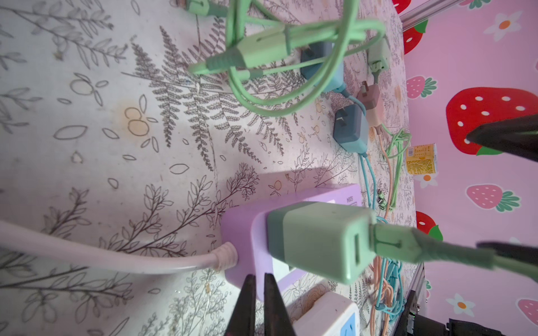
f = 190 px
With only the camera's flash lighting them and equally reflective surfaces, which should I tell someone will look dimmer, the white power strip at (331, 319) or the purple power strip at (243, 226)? the white power strip
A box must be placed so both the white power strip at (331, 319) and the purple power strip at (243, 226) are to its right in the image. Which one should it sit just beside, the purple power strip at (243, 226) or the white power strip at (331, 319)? the purple power strip
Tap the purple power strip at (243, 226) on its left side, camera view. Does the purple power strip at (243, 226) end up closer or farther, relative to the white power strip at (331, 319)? closer
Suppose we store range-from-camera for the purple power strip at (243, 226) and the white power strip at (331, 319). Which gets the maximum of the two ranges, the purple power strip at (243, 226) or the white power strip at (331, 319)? the white power strip
